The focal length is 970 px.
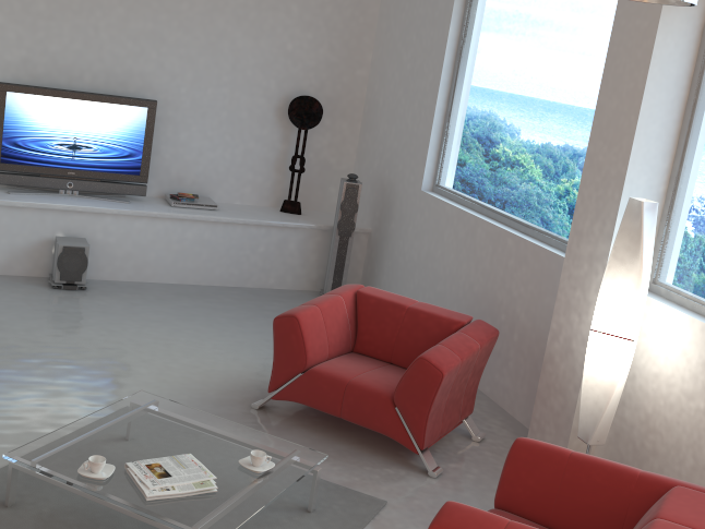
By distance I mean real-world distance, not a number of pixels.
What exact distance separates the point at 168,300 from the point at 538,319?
3.17 m

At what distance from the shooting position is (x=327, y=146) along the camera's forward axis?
9.42 meters

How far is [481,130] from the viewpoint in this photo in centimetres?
762

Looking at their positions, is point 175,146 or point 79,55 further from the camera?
point 175,146

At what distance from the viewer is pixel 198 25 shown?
8623 mm

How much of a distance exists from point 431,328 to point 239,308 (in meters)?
2.44

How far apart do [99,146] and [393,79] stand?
2.73 metres

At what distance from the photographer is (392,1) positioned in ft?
29.4

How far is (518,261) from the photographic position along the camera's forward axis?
22.4 feet

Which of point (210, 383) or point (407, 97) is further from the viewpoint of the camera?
point (407, 97)

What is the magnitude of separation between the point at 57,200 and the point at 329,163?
269 centimetres

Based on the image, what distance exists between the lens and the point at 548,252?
6512 mm

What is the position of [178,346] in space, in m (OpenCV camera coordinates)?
(-1.27, 0.60, 7.05)

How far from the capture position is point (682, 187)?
220 inches

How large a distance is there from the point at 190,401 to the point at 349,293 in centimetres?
127

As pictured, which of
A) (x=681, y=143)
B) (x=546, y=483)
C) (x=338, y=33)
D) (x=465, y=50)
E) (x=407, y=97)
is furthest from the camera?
(x=338, y=33)

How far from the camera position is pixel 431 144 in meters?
8.15

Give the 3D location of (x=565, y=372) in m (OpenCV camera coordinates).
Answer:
(1.28, 0.65, 5.95)

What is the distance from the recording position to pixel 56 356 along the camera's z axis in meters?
6.46

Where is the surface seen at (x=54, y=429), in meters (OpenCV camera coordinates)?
(-1.67, 0.92, 5.40)

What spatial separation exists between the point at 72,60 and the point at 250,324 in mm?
2834

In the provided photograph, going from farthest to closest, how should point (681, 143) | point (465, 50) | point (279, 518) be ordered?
1. point (465, 50)
2. point (681, 143)
3. point (279, 518)
